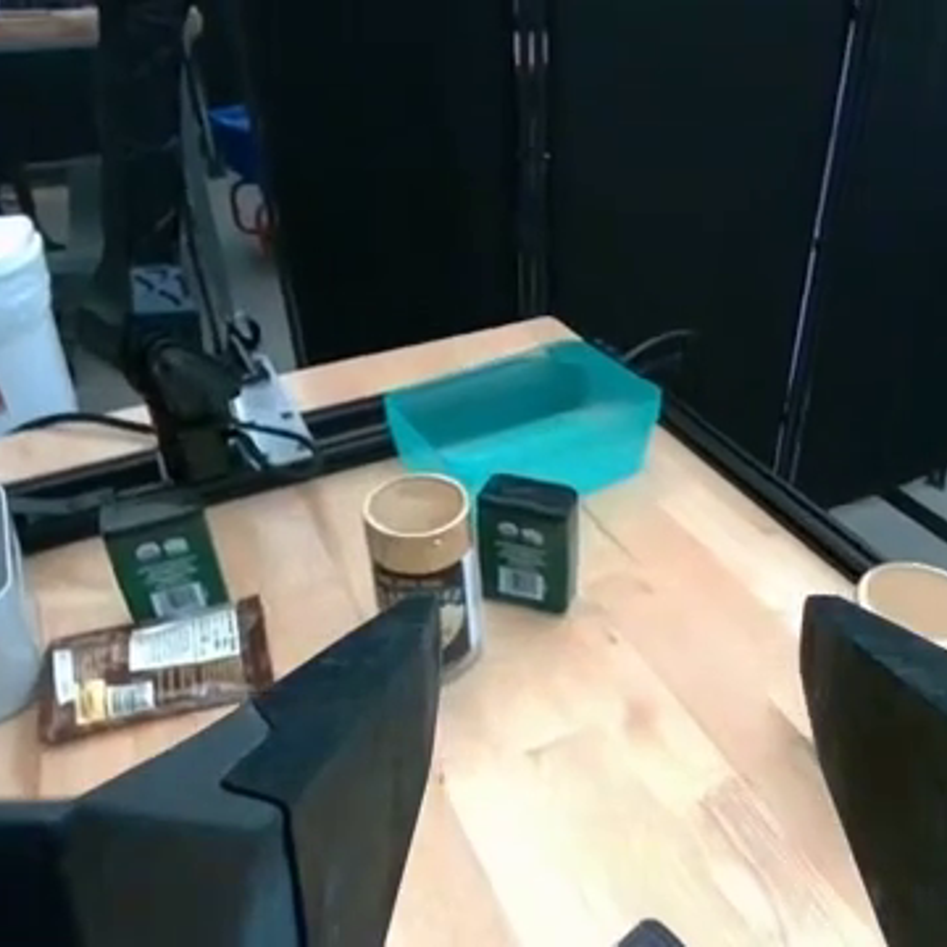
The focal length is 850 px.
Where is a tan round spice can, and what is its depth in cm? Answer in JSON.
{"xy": [419, 540], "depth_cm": 43.5}
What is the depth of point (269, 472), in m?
0.65
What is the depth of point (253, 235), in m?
3.25
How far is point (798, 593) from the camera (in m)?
0.56
